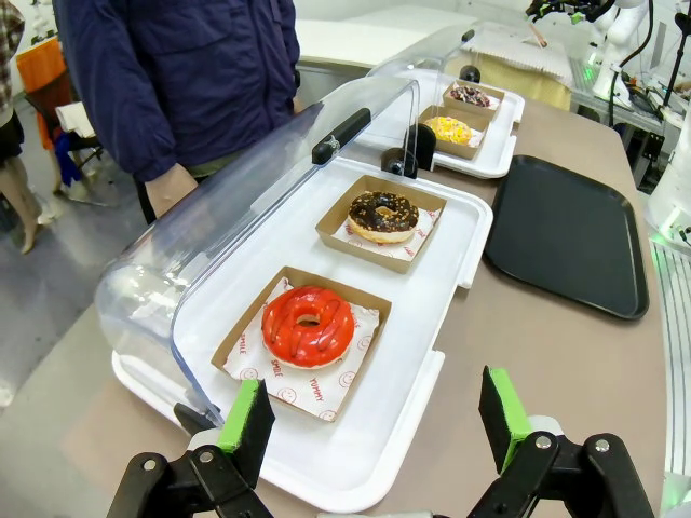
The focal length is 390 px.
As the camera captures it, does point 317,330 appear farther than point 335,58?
No

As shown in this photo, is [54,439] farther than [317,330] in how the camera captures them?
Yes

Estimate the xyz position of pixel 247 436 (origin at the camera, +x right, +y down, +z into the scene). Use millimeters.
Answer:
(-29, 52, 108)

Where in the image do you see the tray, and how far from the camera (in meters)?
(569, 231), 0.544 meters

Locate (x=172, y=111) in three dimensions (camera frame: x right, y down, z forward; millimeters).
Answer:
(-283, -251, 565)

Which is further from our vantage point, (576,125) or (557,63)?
(557,63)

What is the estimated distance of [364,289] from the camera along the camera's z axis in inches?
17.90

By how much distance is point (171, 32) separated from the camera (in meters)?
0.482

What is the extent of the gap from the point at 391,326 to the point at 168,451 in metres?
0.264

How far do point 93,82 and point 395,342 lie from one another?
1.773 feet

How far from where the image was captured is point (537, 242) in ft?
1.718

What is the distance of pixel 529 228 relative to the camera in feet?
1.788

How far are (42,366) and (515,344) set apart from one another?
181.6 centimetres

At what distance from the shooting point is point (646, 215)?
802 mm

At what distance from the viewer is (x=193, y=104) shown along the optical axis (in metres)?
0.568

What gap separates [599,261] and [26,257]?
2.630m

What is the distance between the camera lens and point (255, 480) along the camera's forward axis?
0.352 ft

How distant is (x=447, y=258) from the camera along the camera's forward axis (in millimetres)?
491

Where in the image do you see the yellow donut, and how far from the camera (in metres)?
[451, 130], 0.691 metres
